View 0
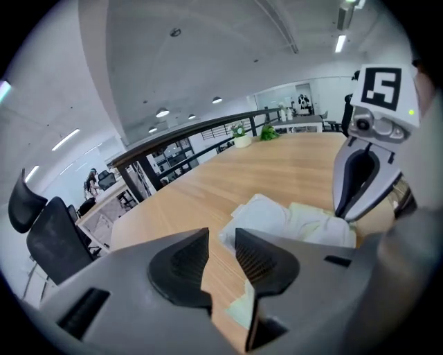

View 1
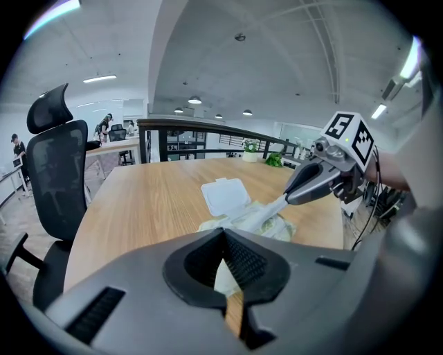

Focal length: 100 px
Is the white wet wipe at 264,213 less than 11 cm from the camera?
No
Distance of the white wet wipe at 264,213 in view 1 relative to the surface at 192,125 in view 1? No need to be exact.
80 cm
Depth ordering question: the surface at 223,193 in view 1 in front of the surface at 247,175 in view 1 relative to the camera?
Yes
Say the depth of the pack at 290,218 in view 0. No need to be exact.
12 cm
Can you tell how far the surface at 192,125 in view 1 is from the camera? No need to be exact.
74 cm
